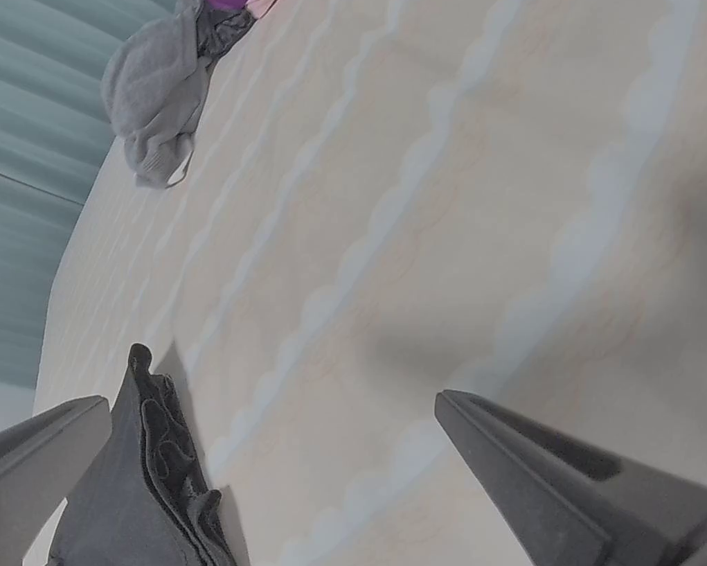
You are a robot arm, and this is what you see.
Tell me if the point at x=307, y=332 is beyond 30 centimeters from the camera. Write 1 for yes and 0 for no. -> 0
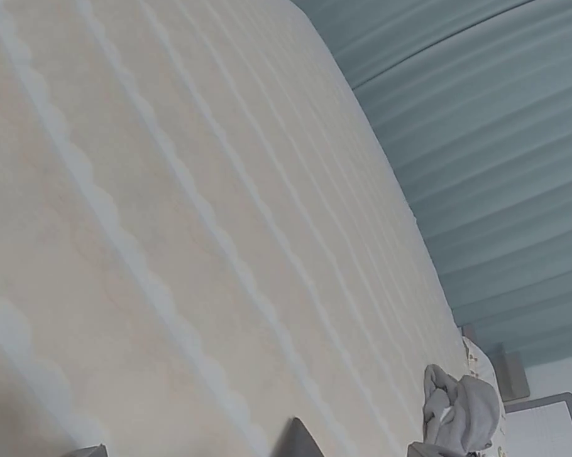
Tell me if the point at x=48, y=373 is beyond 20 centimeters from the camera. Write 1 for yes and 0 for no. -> 0
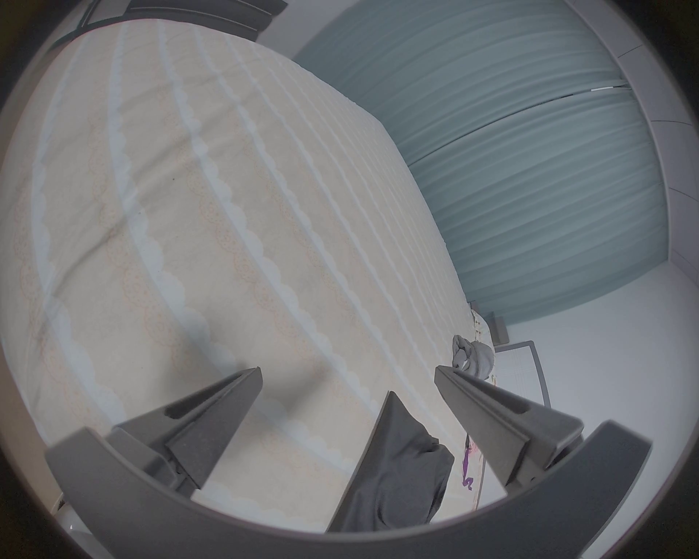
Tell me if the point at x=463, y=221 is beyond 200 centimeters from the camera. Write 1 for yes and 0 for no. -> 0
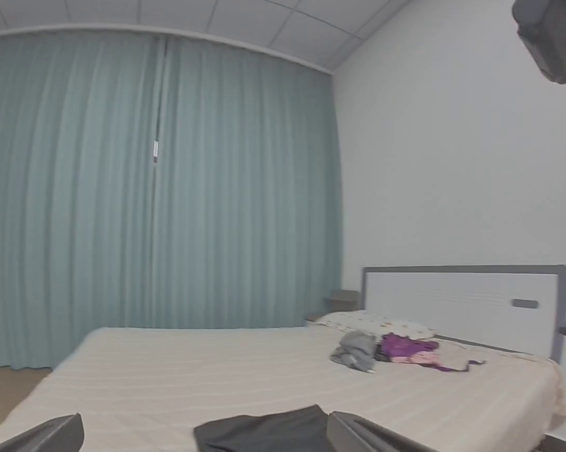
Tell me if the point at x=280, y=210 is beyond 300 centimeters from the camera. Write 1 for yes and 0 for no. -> 0
